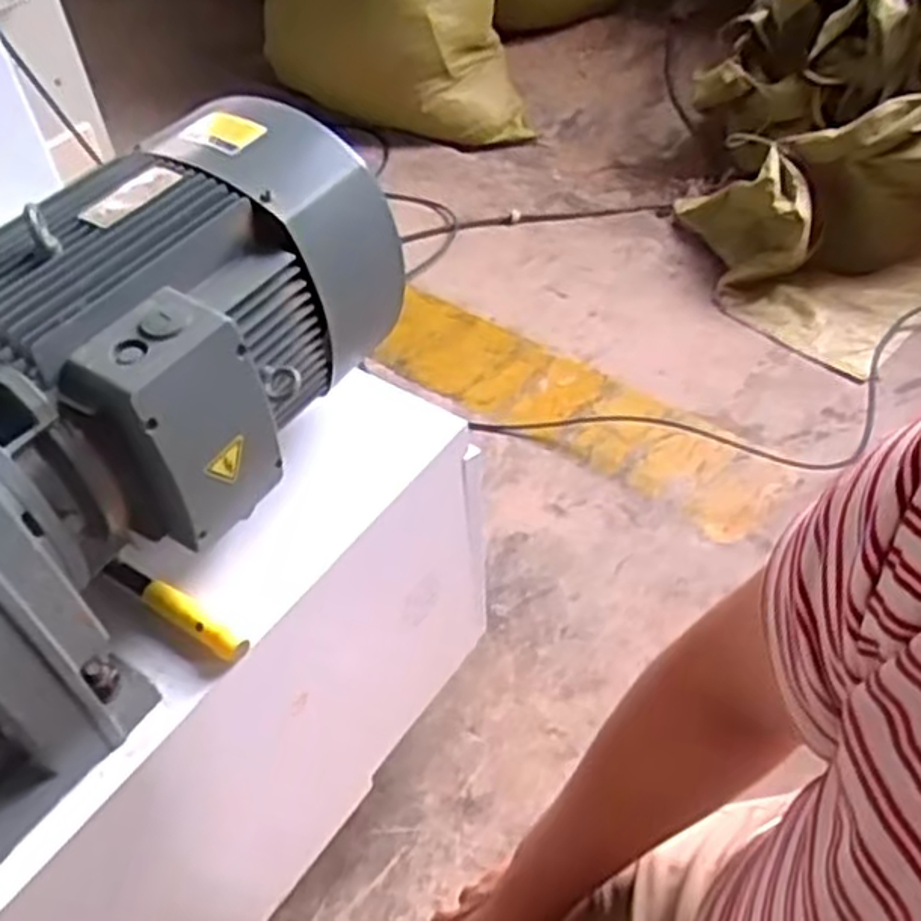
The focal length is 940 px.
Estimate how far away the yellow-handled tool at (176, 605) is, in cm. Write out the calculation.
Edge pixels: (112, 561), (241, 657)
True span across the line of sight ≈ 14.5 cm
Span in the image = √((241 − 112)² + (657 − 561)²) = 161 px
Distance from the camera = focal length × true span ÷ span in the image = 940 × 14.5 ÷ 161 = 84.7 cm
